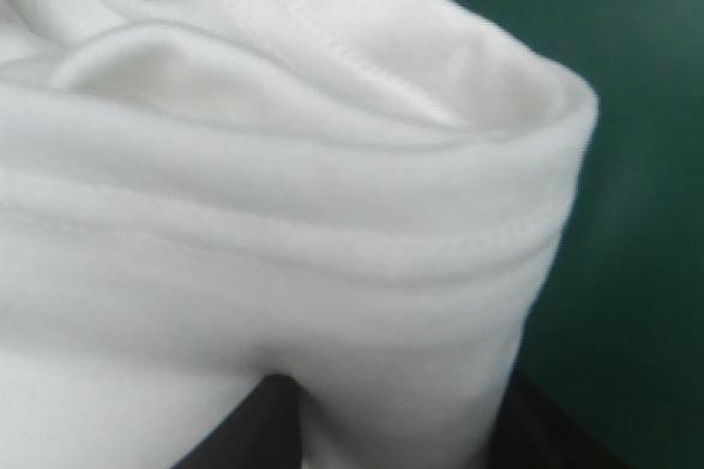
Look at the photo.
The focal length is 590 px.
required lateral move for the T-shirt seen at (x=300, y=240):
Left
